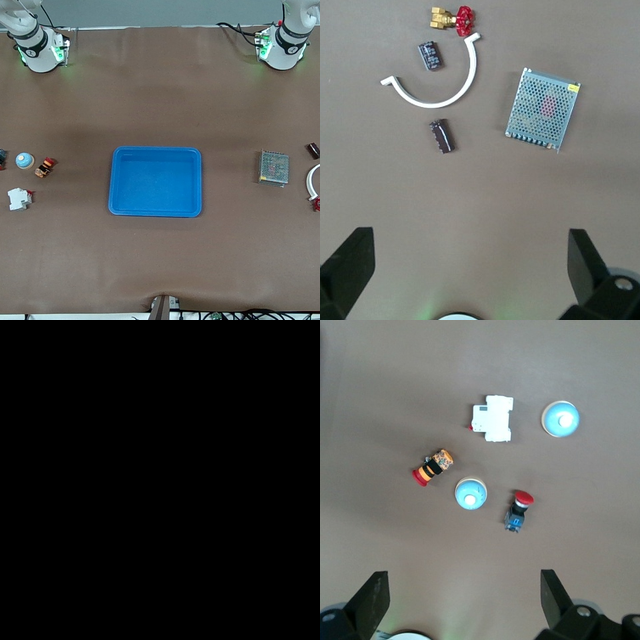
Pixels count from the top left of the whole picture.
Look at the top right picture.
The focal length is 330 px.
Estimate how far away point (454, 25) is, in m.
0.59
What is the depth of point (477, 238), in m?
0.66
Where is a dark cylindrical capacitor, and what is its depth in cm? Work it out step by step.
Position in the image: (442, 136)
Endpoints: (436, 119), (449, 151)
Span in pixels = √((449 - 436)² + (151 - 119)²) = 35 px
Physical span ≈ 6.3 cm
Distance = focal length · physical span / span in pixels = 330 · 6.3 / 35 = 59.4 cm
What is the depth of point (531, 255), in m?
0.66
